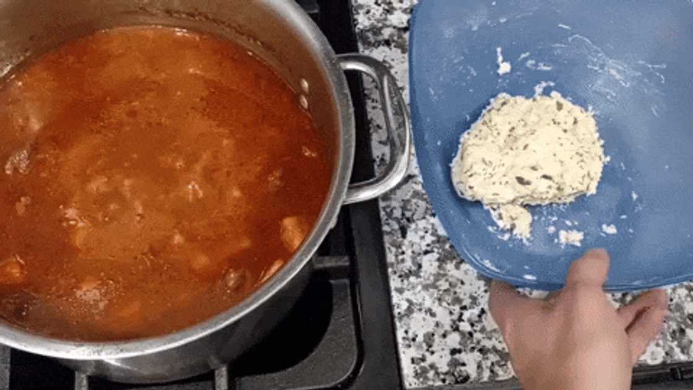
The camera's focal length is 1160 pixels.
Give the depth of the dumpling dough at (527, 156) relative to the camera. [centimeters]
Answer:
89.9 cm
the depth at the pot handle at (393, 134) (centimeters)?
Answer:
82.3 cm
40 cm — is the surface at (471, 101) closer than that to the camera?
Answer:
no
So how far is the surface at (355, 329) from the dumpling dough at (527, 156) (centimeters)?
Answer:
18.7 cm
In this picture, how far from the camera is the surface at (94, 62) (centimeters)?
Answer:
91.1 cm
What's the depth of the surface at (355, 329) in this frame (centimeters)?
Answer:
87.8 cm
